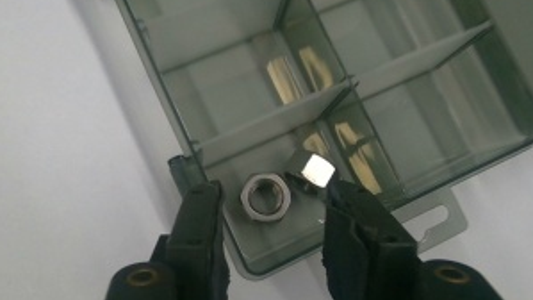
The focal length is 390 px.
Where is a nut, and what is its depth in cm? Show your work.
Location: (264, 195)
Endpoints: (241, 197), (289, 197)
Apparent size = 289 − 241 = 48 px
True size ≈ 2.1 cm
Distance = focal length × true size / apparent size = 390 × 2.1 / 48 = 17.1 cm
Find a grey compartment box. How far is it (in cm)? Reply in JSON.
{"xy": [498, 40], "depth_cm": 15.4}
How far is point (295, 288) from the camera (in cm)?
17.4
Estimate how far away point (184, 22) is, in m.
0.149
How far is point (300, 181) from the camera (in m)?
0.168
